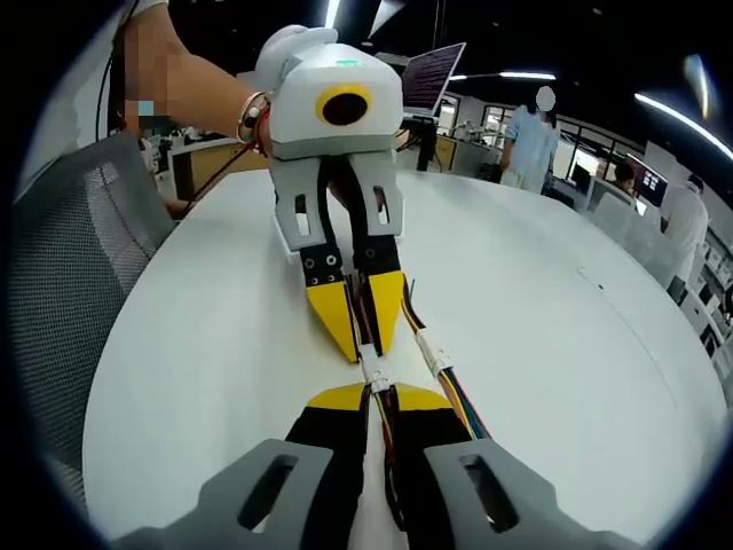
Tell me the distance from the viewpoint to pixel (411,321). [inches] Leave out the unit.
Answer: 6.4
Pixel (498,135) further away than pixel (289,305)?
Answer: Yep.
Compare the depth of pixel (266,234) and pixel (261,393). Which is farther?
Answer: pixel (266,234)
Depth to pixel (325,371), please. [inches] Leave out the unit.
Answer: 5.1
What distance is pixel (503,394) from the camera at in inches? Leave out the unit.
Answer: 4.9
Pixel (289,305) and pixel (498,135): distance in inches? Leave out the unit.
Answer: 217.9
how far between pixel (503,394) and pixel (266,234)
[inches] Leave out the unit.
Answer: 10.3
